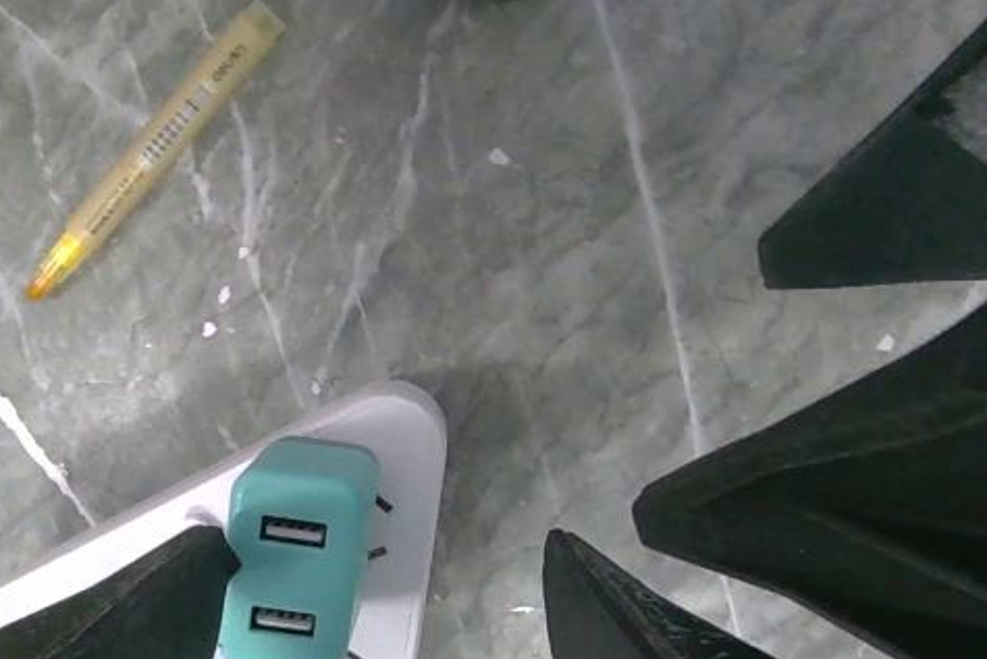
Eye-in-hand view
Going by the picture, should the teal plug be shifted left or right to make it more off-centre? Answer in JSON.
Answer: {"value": "left"}
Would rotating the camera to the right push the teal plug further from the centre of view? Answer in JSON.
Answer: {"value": "yes"}
